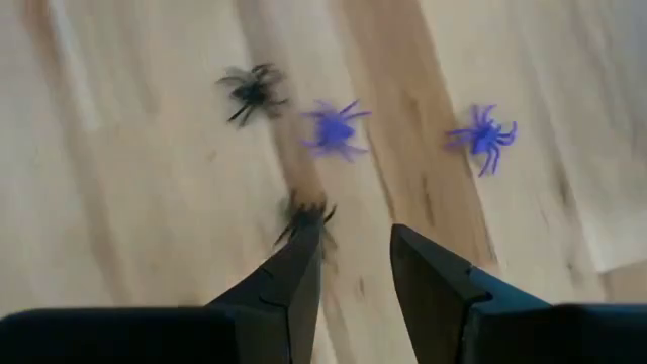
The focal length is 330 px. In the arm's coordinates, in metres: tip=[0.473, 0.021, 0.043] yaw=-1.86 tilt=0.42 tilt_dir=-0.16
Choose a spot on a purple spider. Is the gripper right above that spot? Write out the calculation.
Purple spider: pixel (483, 134)
Spot straight below the gripper: (356, 226)
Gap right in the image: about 0.062 m
Gap up in the image: about 0.045 m
Image right, in the arm's axes = (cos(yaw), sin(yaw)) = (cos(-1.86), sin(-1.86)) = (-0.285, -0.958)
Image up, in the arm's axes = (-sin(yaw), cos(yaw)) = (0.958, -0.285)
Move = gap right * image right + gap up * image up = 0.062 * (-0.285, -0.958) + 0.045 * (0.958, -0.285) = (0.025, -0.072) m
New position = tip + move = (0.473, 0.021) + (0.025, -0.072) = (0.498, -0.051) m
Distance to move = sqrt(0.025^2 + (-0.072)^2) = 0.076 m
Lined up (within 0.02 m)? 0.076 >= 0.02, so no
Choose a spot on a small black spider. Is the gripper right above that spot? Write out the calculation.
Small black spider: pixel (253, 92)
Spot straight below the gripper: (356, 226)
Gap right in the image: about -0.051 m
Gap up in the image: about 0.066 m
Image right, in the arm's axes = (cos(yaw), sin(yaw)) = (cos(-1.86), sin(-1.86)) = (-0.285, -0.958)
Image up, in the arm's axes = (-sin(yaw), cos(yaw)) = (0.958, -0.285)
Move = gap right * image right + gap up * image up = -0.051 * (-0.285, -0.958) + 0.066 * (0.958, -0.285) = (0.078, 0.030) m
New position = tip + move = (0.473, 0.021) + (0.078, 0.030) = (0.551, 0.051) m
Distance to move = sqrt(0.078^2 + 0.030^2) = 0.084 m
Lined up (within 0.02 m)? 0.084 >= 0.02, so no
